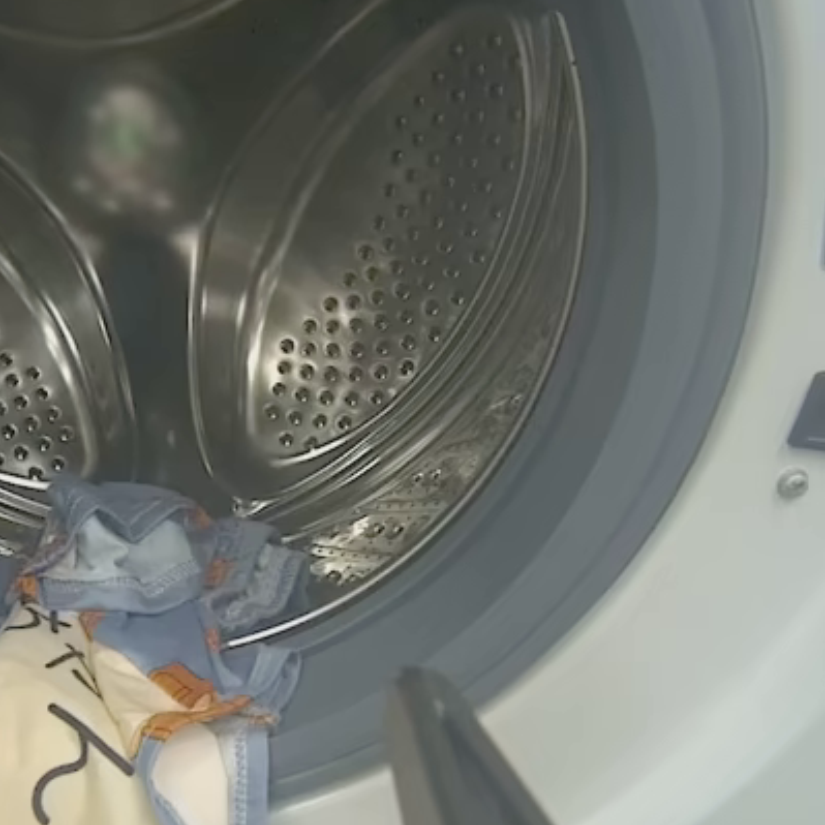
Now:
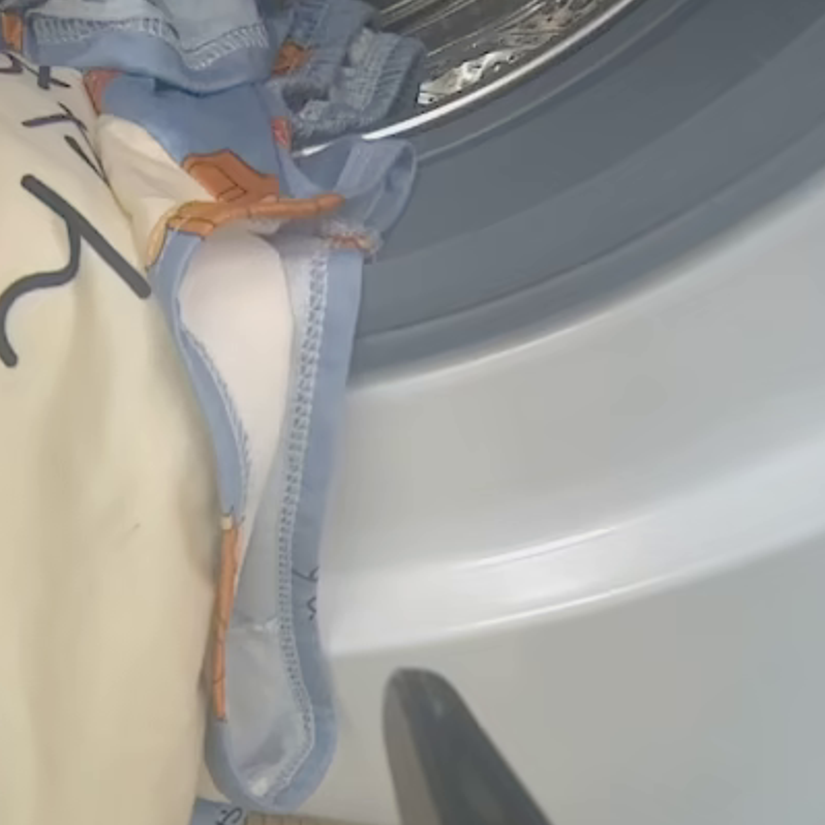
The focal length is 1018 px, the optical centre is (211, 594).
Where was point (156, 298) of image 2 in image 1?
[138, 776]
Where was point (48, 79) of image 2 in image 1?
[57, 623]
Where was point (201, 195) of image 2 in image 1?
[162, 702]
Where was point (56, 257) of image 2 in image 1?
[72, 754]
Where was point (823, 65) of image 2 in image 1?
[516, 607]
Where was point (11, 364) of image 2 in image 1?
[45, 824]
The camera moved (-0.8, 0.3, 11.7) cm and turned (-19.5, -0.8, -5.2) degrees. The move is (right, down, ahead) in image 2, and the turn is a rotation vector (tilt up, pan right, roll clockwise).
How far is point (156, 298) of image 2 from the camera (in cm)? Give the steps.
Same point in image 1: (138, 776)
Lens distortion: small
Corrected for the turn = (138, 776) rotated by (19.5, 0.8, 5.2) degrees = (152, 420)
Shift in y = 420 − 298 = 122 px
Pixels from centre = 420 − 594 = -174 px
Depth = (focal length × move down − pixels from centre × move ahead) / shift = (1018 × 0.3 − (-174) × 11.7) / 122 = (305.4 − (-2035.8)) / 122 = 2341.2 / 122 = 19.2 cm
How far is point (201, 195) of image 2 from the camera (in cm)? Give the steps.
Same point in image 1: (162, 702)
Lens distortion: small
Corrected for the turn = (162, 702) rotated by (19.5, 0.8, 5.2) degrees = (182, 347)
Shift in y = 347 − 195 = 152 px
Pixels from centre = 347 − 594 = -247 px
Depth = (focal length × move down − pixels from centre × move ahead) / shift = (1018 × 0.3 − (-247) × 11.7) / 152 = (305.4 − (-2889.9)) / 152 = 3195.3 / 152 = 21.0 cm
